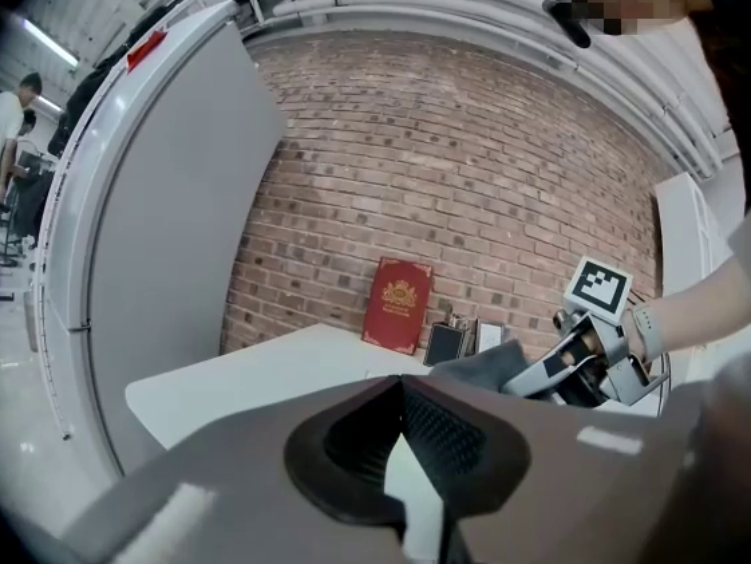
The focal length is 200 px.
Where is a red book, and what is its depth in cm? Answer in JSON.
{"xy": [400, 284], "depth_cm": 61.0}
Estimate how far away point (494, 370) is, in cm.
21.1
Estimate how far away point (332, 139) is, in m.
0.75
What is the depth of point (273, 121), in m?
0.59
